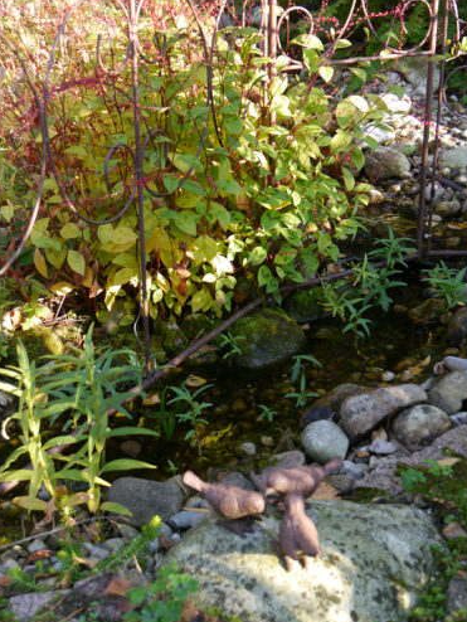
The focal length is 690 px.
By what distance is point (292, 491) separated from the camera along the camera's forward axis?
1844mm

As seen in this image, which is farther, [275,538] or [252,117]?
[252,117]

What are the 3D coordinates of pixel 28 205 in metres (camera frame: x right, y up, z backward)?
(-0.96, 0.49, -3.18)

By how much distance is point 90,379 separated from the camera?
217 cm

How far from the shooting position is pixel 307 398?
10.4 feet

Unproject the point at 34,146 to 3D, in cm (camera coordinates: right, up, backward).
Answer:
(-91, 75, -310)

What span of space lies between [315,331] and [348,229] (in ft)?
1.93

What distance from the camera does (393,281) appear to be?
3832mm

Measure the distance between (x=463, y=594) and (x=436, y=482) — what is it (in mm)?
478

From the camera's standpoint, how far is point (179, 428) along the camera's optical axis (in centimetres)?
301

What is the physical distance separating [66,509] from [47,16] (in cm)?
237

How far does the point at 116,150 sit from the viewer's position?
3080mm

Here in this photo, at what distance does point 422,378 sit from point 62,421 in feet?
5.38

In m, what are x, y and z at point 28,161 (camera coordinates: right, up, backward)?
(-0.95, 0.69, -3.16)

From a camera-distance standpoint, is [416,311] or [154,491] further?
[416,311]

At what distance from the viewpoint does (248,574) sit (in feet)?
5.79

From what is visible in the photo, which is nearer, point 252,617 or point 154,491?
point 252,617

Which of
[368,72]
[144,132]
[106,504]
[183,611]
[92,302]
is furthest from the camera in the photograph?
[368,72]

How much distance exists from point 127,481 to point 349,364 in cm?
139

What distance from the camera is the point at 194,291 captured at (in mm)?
3376

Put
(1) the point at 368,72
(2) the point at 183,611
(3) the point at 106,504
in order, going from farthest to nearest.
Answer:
(1) the point at 368,72 → (3) the point at 106,504 → (2) the point at 183,611

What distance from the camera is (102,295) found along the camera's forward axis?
11.7ft

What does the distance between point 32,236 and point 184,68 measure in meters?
0.99
